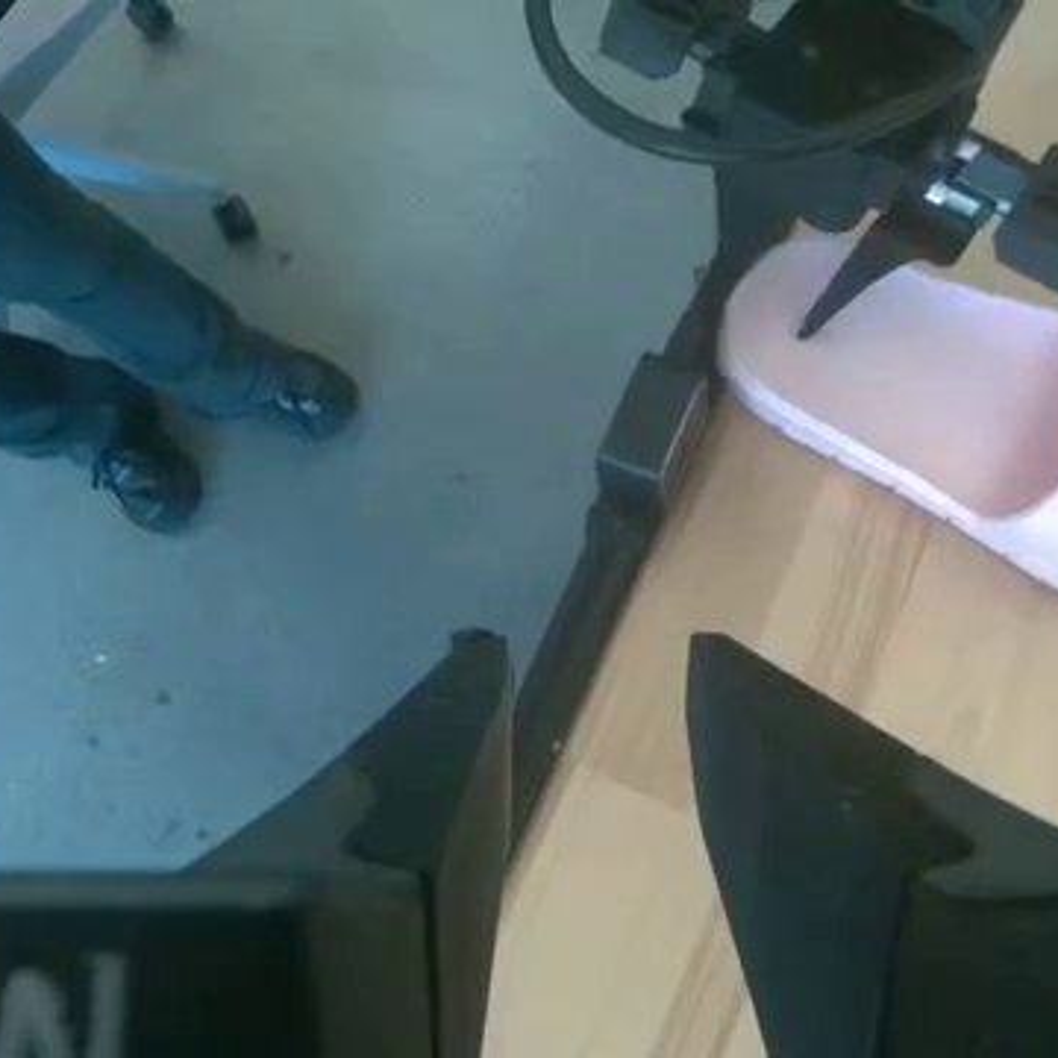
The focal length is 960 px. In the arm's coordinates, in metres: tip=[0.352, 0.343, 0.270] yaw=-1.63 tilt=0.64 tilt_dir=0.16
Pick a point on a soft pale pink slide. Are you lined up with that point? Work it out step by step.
Soft pale pink slide: pixel (1009, 395)
Spot straight below the gripper: (648, 756)
Offset right in the image ≈ 0.147 m
Offset up in the image ≈ 0.140 m
Image right, in the arm's axes = (cos(yaw), sin(yaw)) = (cos(-1.63), sin(-1.63)) = (-0.059, -0.998)
Image up, in the arm's axes = (-sin(yaw), cos(yaw)) = (0.998, -0.059)
Move = offset right × image right + offset up × image up = 0.147 × (-0.059, -0.998) + 0.140 × (0.998, -0.059) = (0.131, -0.155) m
Target = tip + move = (0.352, 0.343) + (0.131, -0.155) = (0.483, 0.188) m
Length of the move = √(0.131² + (-0.155)²) = 0.203 m
Lined up (within 0.02 m)? 0.203 ≥ 0.02, so no
